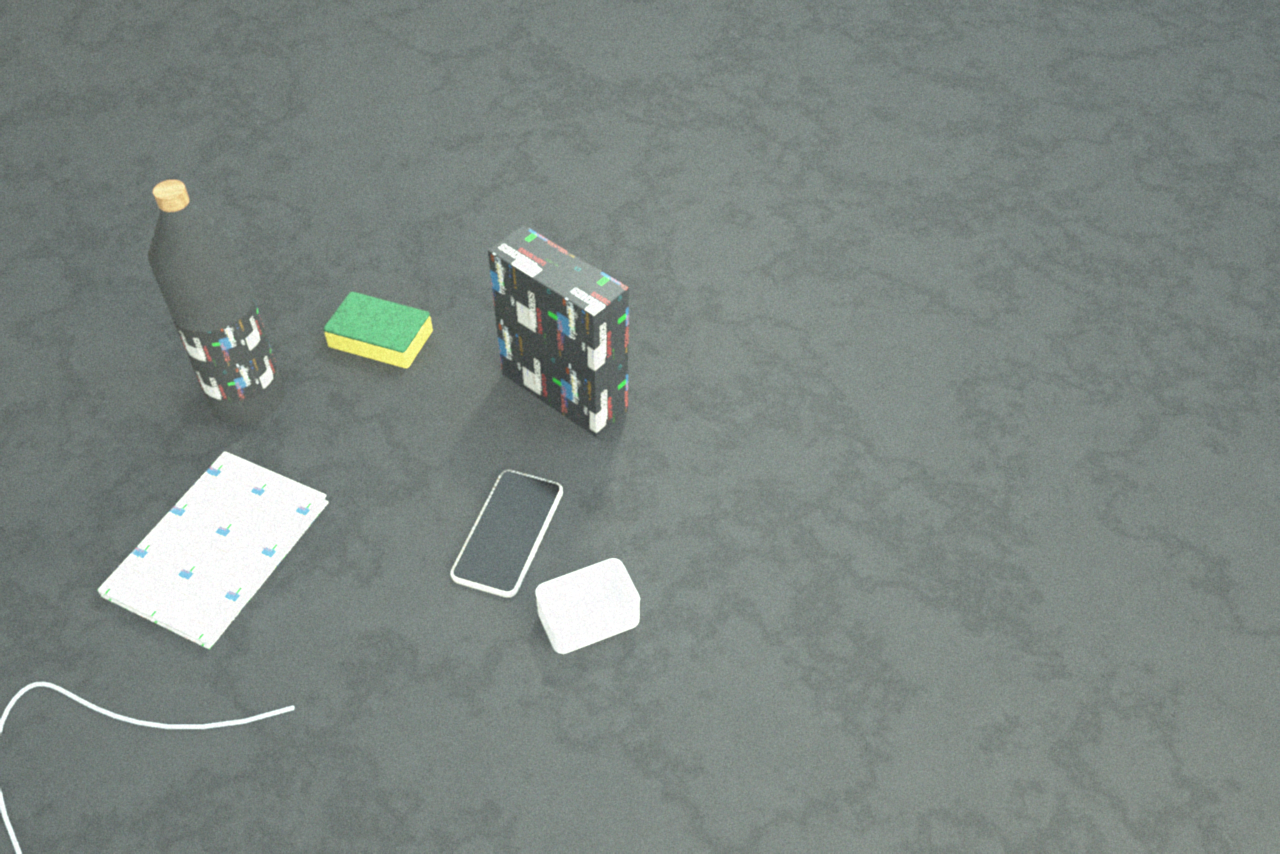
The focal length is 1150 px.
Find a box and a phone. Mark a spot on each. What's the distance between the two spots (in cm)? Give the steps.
Box: pixel (561, 329), depth ≈ 124.9 cm
Phone: pixel (507, 533), depth ≈ 124.6 cm
Gap in the image plane ≈ 22.9 cm
Depth gap = 124.9 − 124.6 = 0.3 cm
Total distance = √(gap in the image plane² + depth gap²) = √(22.9² + 0.3²) = 22.9 cm
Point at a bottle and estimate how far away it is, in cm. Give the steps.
Position in the image: (213, 309)
Edge pixels: (171, 315), (249, 288)
Size in pixels = √((249 − 171)² + (315 − 288)²) = 83 px
True size ≈ 8.5 cm
Distance = focal length × true size ÷ size in pixels = 1150 × 8.5 ÷ 83 = 117.8 cm
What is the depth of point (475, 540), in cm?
124.0
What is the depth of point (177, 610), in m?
1.173
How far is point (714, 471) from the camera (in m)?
1.315
